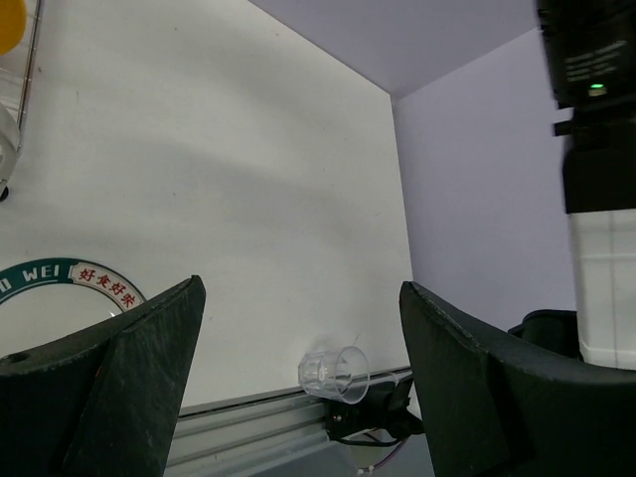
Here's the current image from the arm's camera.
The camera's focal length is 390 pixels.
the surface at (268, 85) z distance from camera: 0.721 m
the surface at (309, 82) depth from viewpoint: 0.809 m
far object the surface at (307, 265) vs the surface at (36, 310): the surface at (307, 265)
